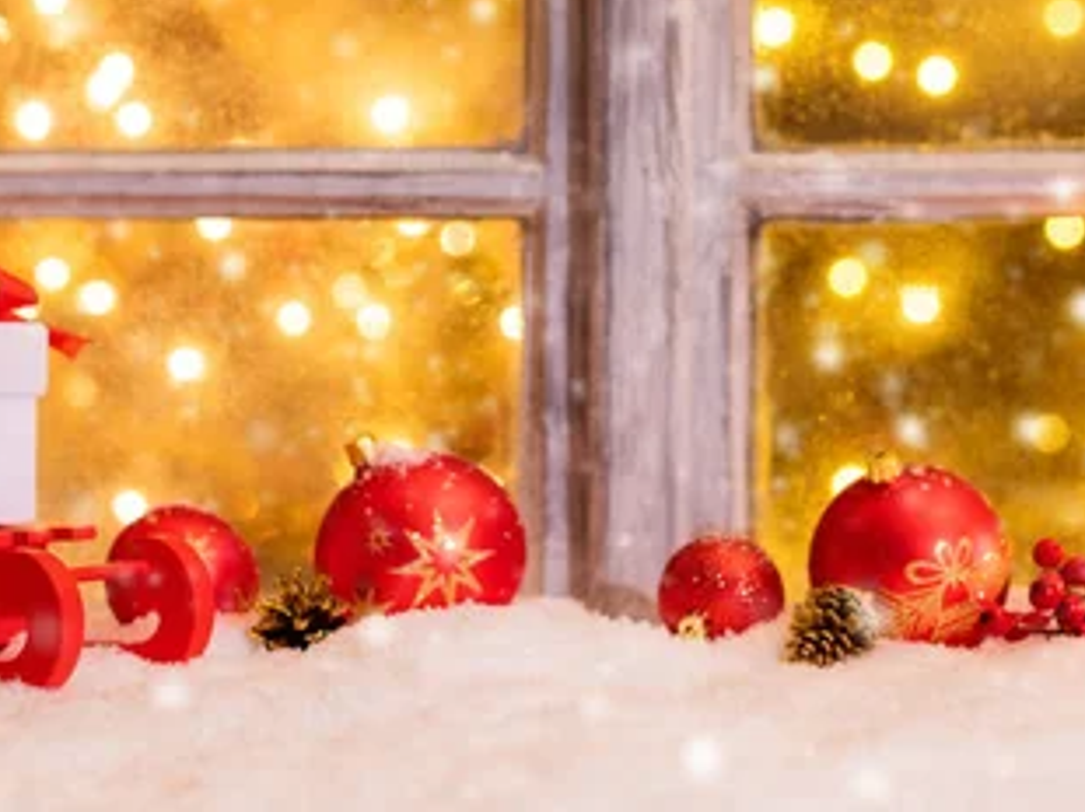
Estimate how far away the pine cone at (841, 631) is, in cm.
203.0
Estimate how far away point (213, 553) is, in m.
2.103
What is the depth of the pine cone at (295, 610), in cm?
204.7
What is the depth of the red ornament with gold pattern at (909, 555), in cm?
205.9
